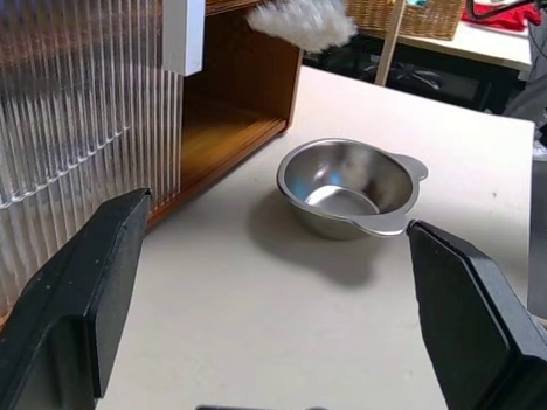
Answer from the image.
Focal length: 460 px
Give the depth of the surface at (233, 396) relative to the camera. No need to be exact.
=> 257 millimetres
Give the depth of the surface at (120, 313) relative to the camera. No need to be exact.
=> 85 millimetres
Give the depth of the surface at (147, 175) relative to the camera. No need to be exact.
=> 333 millimetres
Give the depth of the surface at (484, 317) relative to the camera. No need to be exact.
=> 79 millimetres
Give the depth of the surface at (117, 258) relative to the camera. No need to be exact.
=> 80 millimetres
